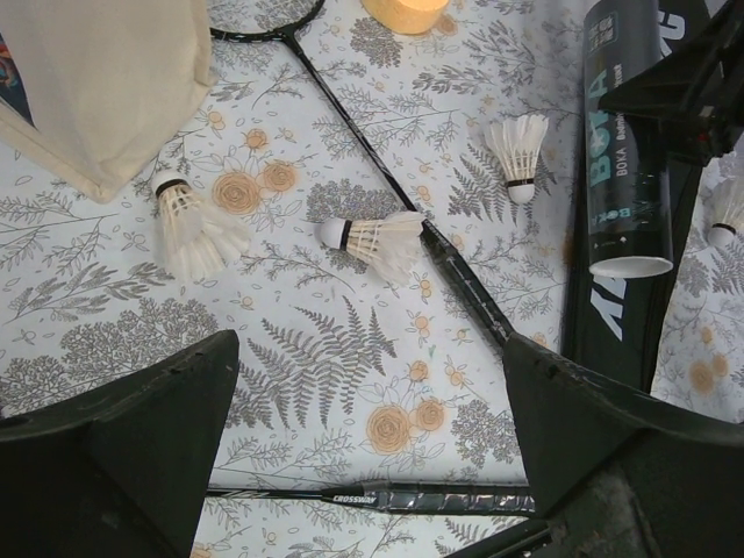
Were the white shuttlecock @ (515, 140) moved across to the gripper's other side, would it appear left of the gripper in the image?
yes
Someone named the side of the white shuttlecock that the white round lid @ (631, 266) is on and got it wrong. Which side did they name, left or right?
left
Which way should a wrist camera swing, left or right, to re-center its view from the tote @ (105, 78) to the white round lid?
right
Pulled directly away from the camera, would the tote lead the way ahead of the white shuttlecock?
no
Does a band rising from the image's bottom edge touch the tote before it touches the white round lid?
no
